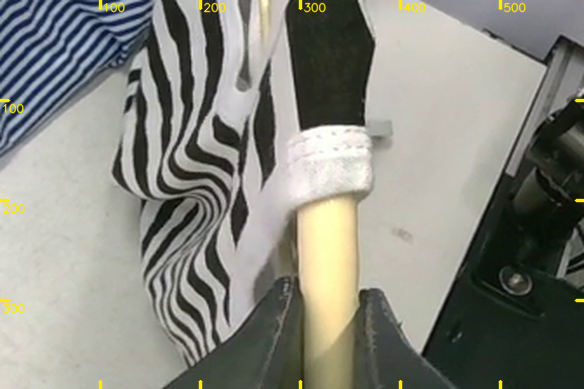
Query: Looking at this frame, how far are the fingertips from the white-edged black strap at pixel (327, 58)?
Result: 5.3 cm.
